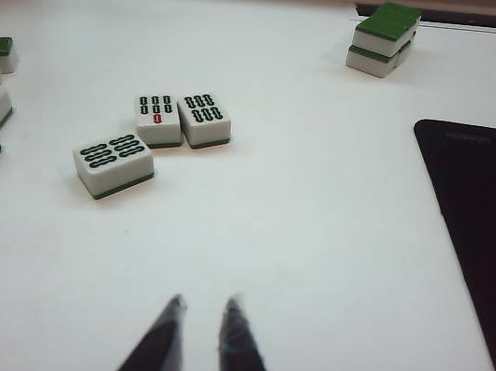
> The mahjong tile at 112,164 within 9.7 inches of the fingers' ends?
Yes.
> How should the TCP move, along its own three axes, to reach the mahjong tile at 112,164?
Left 3.0 inches, down 2.4 inches and forward 6.6 inches.
